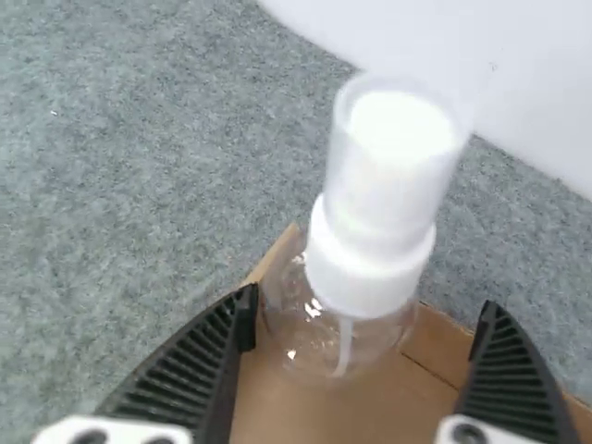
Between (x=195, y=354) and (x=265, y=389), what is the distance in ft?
0.287

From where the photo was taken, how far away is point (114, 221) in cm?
20.1

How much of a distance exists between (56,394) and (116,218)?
0.260ft

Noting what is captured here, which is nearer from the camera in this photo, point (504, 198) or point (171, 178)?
point (171, 178)

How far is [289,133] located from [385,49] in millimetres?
85

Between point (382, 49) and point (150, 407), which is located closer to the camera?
point (150, 407)

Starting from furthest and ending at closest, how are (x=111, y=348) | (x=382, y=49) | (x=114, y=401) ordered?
(x=382, y=49) → (x=111, y=348) → (x=114, y=401)

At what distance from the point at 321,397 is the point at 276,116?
6.14 inches

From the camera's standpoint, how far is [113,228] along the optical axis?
19.9cm

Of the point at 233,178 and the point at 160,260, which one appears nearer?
the point at 160,260

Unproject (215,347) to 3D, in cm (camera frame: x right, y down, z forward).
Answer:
(-2.1, 2.9, 9.8)

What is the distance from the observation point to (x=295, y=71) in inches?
10.52

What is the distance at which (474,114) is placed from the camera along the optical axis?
0.260 meters

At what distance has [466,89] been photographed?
252 millimetres

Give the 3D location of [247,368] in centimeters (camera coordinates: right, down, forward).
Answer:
(-2.4, 6.2, 17.7)

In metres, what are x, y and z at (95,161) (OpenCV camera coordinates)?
(-0.107, -0.031, 0.214)

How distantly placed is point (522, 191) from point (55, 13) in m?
0.307

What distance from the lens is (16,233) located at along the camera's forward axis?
191 mm

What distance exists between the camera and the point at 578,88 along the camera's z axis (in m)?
0.216

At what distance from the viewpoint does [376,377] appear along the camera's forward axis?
18.2 centimetres

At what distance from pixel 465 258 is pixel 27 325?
0.207 m

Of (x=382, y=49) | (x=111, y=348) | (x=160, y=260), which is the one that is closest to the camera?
(x=111, y=348)

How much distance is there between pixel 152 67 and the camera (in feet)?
0.816
